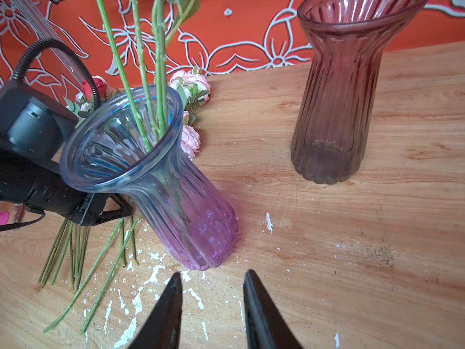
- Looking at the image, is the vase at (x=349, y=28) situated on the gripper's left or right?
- Right.
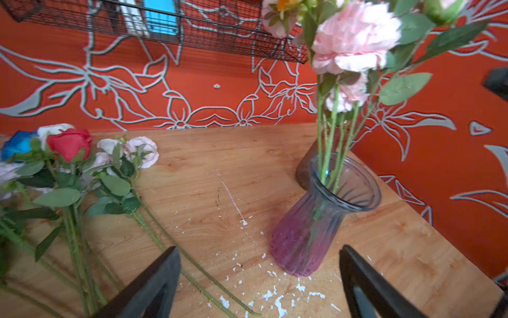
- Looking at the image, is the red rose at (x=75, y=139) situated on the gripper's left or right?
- Left.
